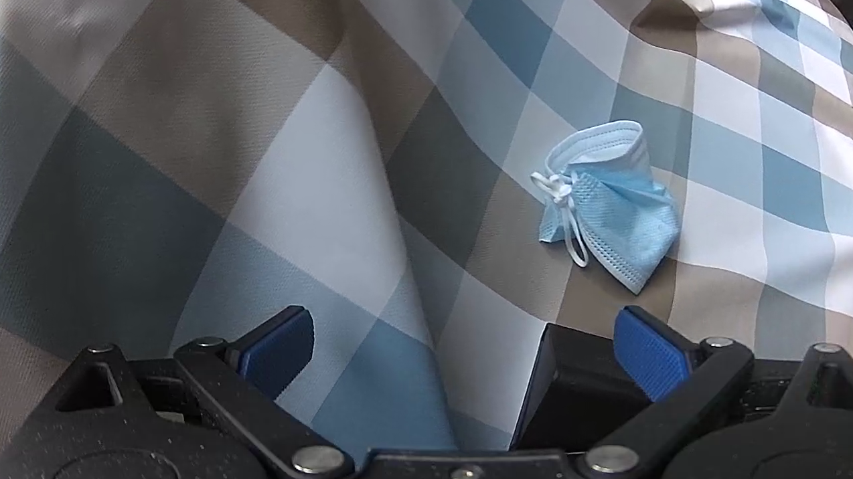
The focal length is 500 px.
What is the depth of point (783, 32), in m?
0.407
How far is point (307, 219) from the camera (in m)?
0.157
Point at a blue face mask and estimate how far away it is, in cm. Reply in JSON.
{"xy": [605, 205], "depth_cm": 24.2}
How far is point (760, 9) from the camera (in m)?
0.411
